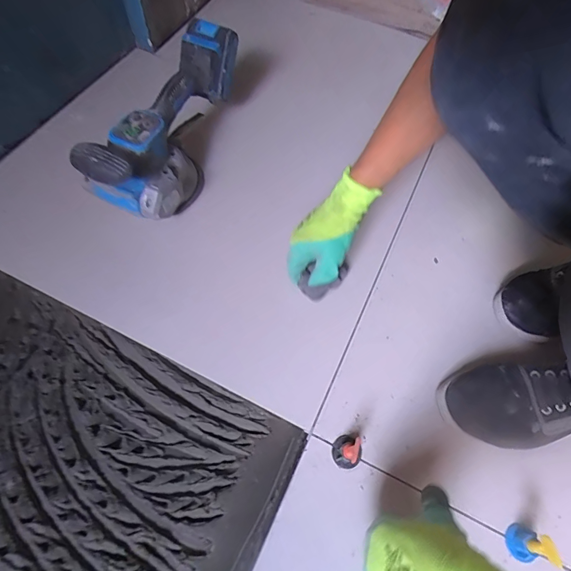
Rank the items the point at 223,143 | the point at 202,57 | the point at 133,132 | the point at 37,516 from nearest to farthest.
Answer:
the point at 37,516 → the point at 133,132 → the point at 202,57 → the point at 223,143

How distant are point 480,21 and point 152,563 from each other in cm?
52.7

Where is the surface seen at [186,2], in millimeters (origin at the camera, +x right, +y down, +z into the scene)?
(-192, -550, 721)

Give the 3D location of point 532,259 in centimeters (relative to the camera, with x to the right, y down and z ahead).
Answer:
(37.3, -4.0, 56.2)

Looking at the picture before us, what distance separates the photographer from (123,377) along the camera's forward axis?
1.512 ft

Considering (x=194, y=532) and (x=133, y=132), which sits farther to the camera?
(x=133, y=132)

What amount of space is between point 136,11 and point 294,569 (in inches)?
35.00

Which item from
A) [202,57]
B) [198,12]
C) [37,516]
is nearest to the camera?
[37,516]

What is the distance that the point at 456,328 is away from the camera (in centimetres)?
51.4

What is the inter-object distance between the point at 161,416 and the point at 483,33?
0.462 meters

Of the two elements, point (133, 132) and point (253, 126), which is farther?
point (253, 126)

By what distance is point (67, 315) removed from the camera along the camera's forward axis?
0.489 metres

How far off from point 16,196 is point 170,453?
1.444 ft

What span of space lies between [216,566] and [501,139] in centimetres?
46.9

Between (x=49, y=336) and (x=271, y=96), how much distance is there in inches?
21.72

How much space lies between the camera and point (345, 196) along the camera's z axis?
428mm

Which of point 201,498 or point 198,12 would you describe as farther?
point 198,12

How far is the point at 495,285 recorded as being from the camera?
542mm

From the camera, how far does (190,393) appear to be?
18.06 inches

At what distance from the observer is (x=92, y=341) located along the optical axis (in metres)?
0.476

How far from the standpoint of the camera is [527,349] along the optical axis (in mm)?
490

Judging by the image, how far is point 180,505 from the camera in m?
0.403

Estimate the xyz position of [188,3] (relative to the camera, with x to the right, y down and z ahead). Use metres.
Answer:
(-0.189, -0.549, 0.723)
